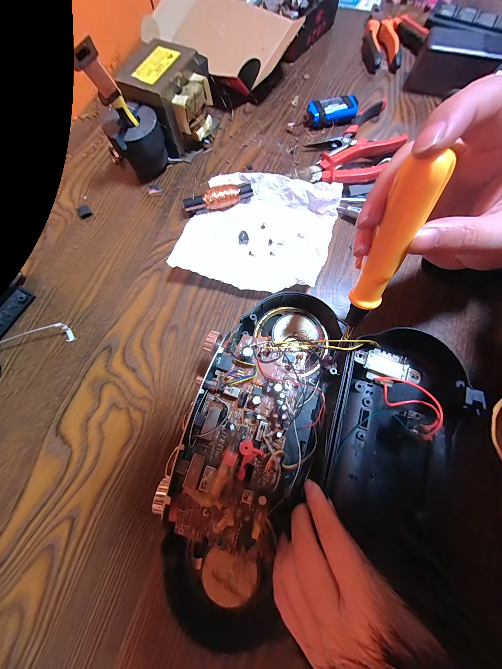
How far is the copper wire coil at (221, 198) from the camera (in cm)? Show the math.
Endpoints: (182, 205), (252, 191)
Actual size ≈ 9.6 cm
Size in pixels = √((252 − 182)² + (205 − 191)²) = 71 px
Focal length ≈ 230 px
Depth = focal length × actual size ÷ size in pixels = 230 × 9.6 ÷ 71 = 31.1 cm
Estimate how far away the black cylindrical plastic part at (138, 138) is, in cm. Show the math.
Endpoints: (111, 107), (143, 183)
Actual size ≈ 11.1 cm
Size in pixels = √((143 − 111)² + (183 − 107)²) = 82 px
Depth = focal length × actual size ÷ size in pixels = 230 × 11.1 ÷ 82 = 31.1 cm
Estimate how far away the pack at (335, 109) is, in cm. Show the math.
Endpoints: (305, 116), (358, 107)
Actual size ≈ 8.2 cm
Size in pixels = √((358 − 305)² + (116 − 107)²) = 54 px
Depth = focal length × actual size ÷ size in pixels = 230 × 8.2 ÷ 54 = 34.9 cm
